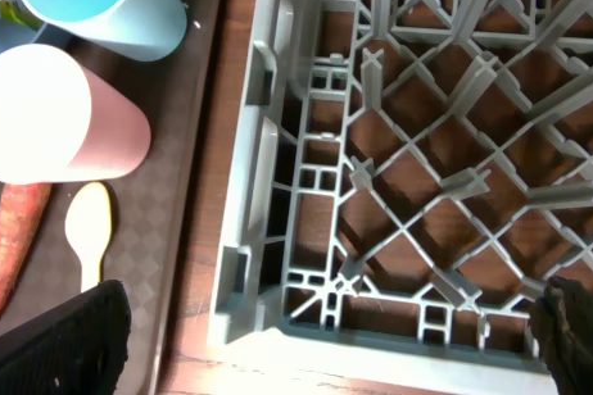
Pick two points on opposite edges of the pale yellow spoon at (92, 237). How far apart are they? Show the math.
Physical size ≈ 3.1 cm
Edge pixels: (67, 237), (109, 237)
Apparent size = 109 - 67 = 42 px
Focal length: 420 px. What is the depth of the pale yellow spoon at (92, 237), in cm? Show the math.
Depth = focal length * physical size / apparent size = 420 * 3.1 / 42 = 31.0 cm
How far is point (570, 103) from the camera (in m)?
0.233
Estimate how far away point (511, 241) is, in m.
0.269
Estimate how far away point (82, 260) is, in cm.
29.1
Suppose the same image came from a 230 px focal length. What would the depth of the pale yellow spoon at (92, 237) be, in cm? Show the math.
Depth = focal length * physical size / apparent size = 230 * 3.1 / 42 = 17.0 cm
